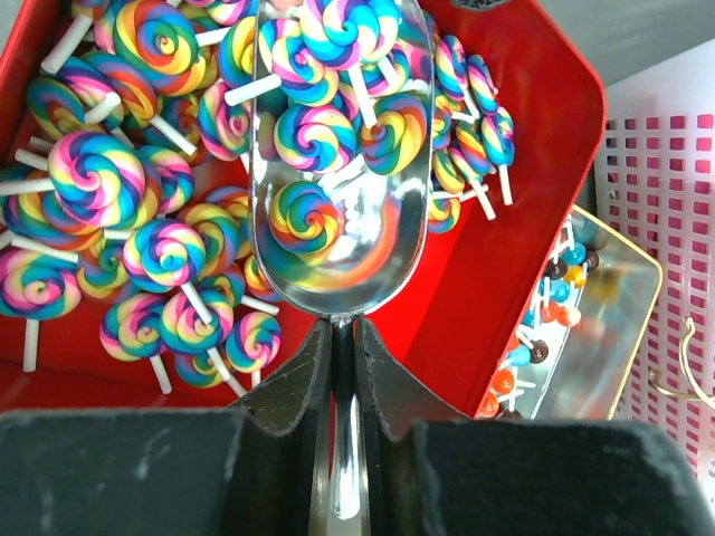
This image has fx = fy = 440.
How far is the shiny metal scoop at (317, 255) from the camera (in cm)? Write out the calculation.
Actual span ≈ 5.1 cm
Opposite edges: (256, 253), (418, 260)
Span in the image = √((418 - 256)² + (260 - 253)²) = 162 px
Depth = focal length × actual span / span in the image = 440 × 5.1 / 162 = 13.9 cm
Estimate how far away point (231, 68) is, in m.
0.141
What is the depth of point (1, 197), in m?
0.126
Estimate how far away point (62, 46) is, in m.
0.116
